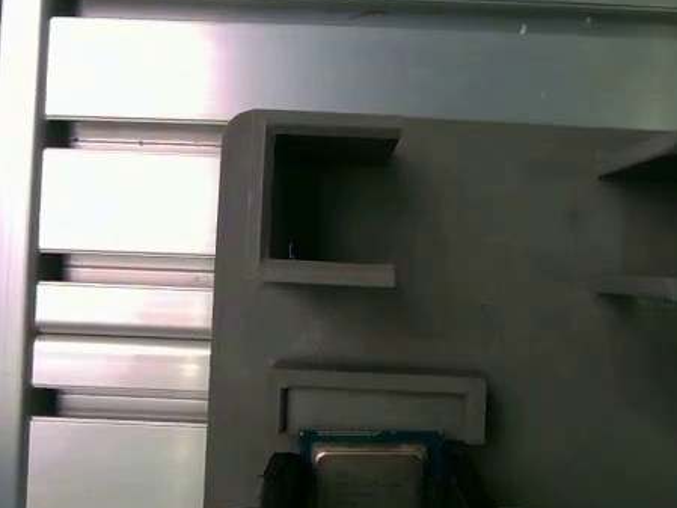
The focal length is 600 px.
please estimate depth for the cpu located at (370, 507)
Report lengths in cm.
14.7 centimetres
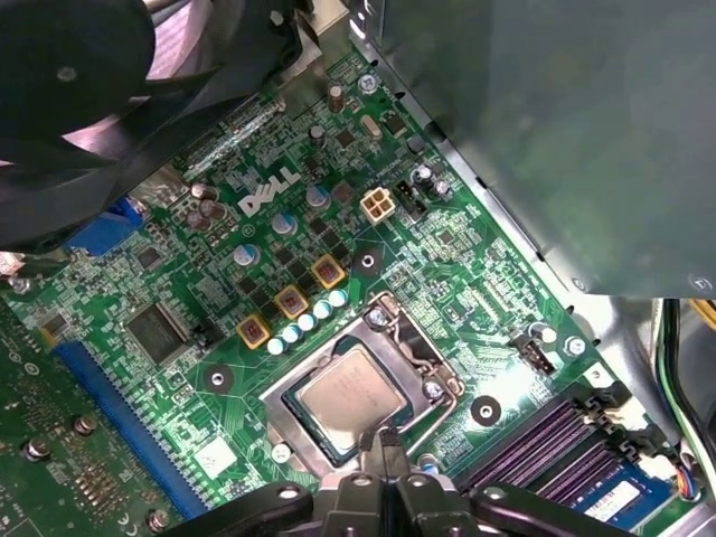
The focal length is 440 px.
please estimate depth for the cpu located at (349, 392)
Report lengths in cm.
17.0 centimetres
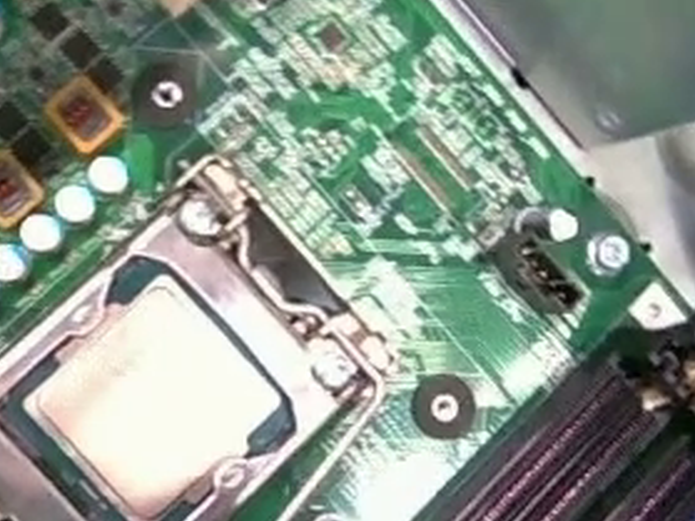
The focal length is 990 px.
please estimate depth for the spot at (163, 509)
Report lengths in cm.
16.4 centimetres
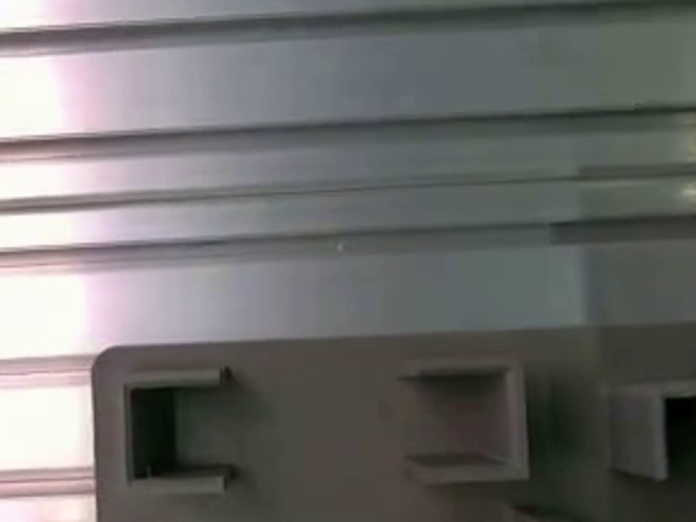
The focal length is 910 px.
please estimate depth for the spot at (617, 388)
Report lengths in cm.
31.9 centimetres
